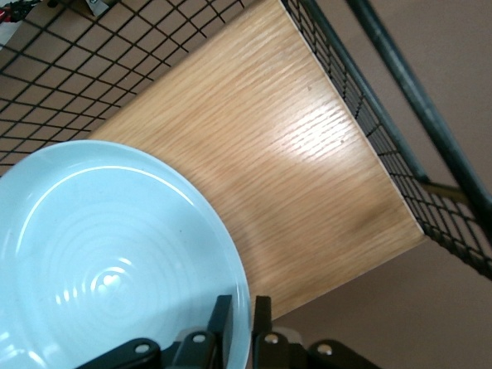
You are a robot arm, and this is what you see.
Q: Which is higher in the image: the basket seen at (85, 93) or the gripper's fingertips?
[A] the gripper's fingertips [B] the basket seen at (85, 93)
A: B
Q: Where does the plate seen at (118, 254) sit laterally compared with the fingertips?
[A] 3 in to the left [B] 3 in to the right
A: A
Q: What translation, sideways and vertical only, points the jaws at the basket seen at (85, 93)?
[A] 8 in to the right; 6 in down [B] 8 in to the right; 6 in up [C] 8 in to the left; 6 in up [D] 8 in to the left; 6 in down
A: C
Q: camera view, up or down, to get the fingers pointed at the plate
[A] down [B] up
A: B
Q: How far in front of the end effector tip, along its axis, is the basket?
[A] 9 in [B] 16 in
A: A
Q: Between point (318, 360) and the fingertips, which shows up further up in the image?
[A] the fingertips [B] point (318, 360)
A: A
